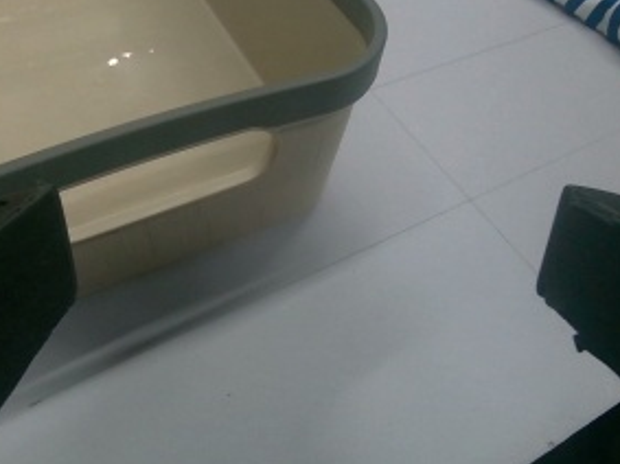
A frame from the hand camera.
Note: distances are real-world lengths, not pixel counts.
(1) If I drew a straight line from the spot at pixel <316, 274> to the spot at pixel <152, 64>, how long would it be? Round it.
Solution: 0.17 m
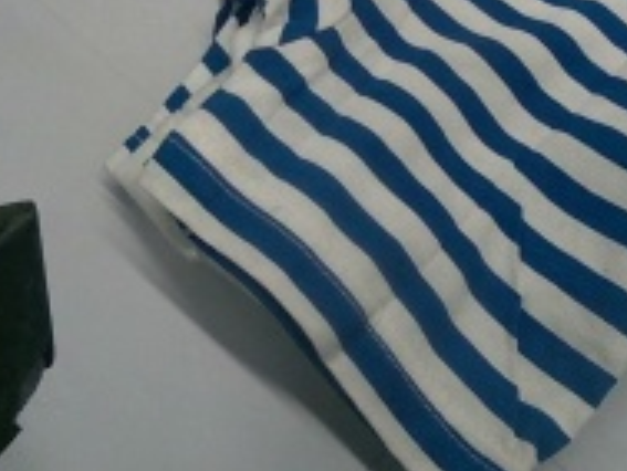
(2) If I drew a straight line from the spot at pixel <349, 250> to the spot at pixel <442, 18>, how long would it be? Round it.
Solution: 0.09 m
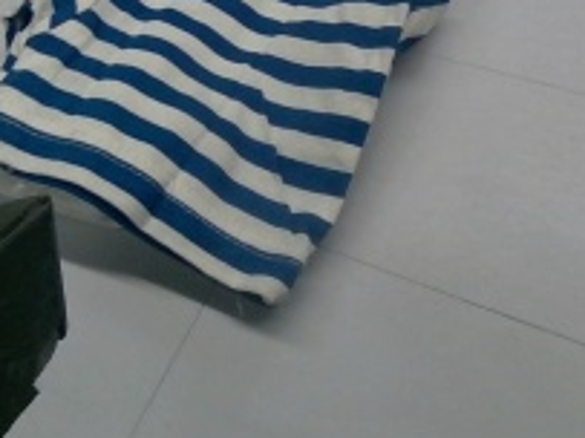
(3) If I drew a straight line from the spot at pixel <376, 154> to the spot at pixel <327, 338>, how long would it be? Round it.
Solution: 0.07 m
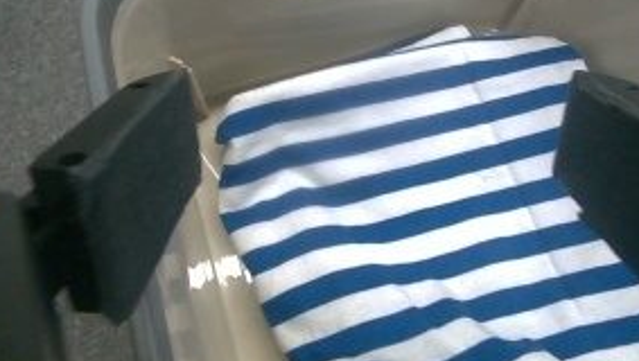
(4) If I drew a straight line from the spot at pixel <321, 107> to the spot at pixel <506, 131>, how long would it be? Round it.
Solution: 0.08 m
